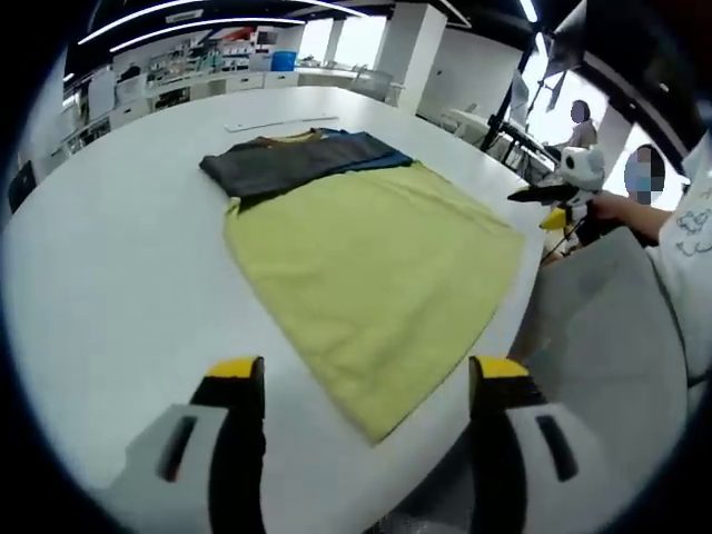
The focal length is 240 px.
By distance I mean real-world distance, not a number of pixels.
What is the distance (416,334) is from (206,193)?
28.2 centimetres

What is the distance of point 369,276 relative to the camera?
20.1cm

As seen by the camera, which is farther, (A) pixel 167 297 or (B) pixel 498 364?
(A) pixel 167 297

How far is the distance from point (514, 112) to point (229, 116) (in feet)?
3.199

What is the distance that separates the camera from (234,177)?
0.826 ft

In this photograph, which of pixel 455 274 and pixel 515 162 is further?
pixel 515 162

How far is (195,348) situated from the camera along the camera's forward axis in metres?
0.122

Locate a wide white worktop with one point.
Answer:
(100, 255)

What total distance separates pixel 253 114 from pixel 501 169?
2.396ft

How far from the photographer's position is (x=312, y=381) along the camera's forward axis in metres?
0.132

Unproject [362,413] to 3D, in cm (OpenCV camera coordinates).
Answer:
(-0.2, 9.4, 12.4)

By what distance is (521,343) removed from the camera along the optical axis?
0.187 metres

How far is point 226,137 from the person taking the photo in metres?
0.352

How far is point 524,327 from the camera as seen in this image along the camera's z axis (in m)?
0.202

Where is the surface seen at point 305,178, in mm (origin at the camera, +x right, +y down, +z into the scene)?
(-76, -106, 279)

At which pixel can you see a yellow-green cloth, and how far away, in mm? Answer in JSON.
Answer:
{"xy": [373, 267], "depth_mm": 209}

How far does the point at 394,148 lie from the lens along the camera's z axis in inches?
16.56

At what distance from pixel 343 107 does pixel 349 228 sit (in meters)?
0.628

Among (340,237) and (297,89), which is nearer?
(340,237)
